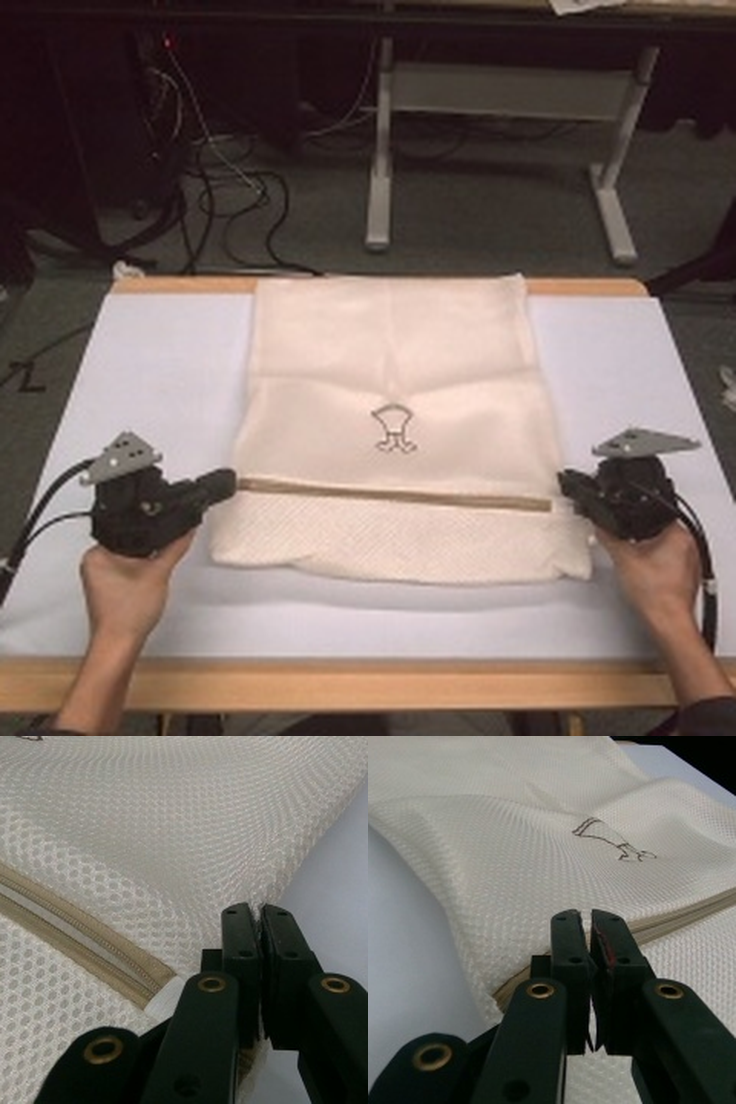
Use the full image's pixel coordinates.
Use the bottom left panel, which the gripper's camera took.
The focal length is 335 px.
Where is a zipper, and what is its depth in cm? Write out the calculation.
Position in the image: (55, 930)
Opposite edges: (17, 922), (40, 885)
Apparent size = √((40 - 17)² + (922 - 885)²) = 44 px
Real size ≈ 1.7 cm
Distance = focal length · real size / apparent size = 335 · 1.7 / 44 = 12.9 cm
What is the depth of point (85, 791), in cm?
17.6
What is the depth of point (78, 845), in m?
0.141
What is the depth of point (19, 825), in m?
0.145
